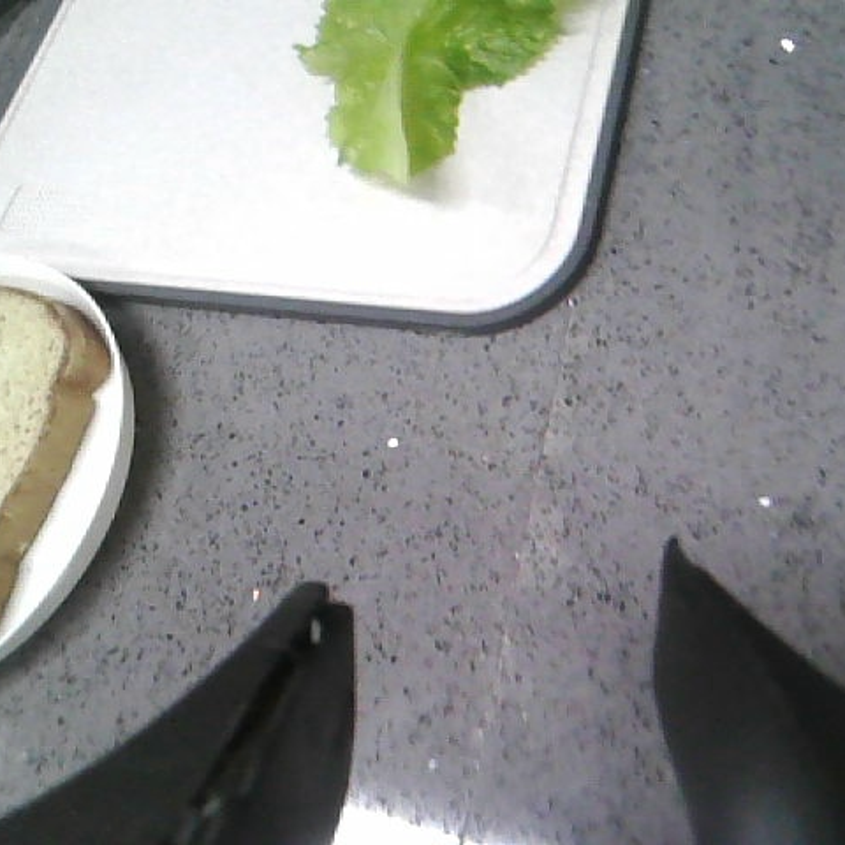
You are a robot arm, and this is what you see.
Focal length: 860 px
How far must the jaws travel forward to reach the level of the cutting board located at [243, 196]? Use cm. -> 27.7
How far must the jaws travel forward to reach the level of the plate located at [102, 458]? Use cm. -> 19.9
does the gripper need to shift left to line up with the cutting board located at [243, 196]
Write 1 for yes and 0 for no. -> 1
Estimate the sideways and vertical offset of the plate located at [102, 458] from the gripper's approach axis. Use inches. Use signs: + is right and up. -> [-5.8, -2.5]
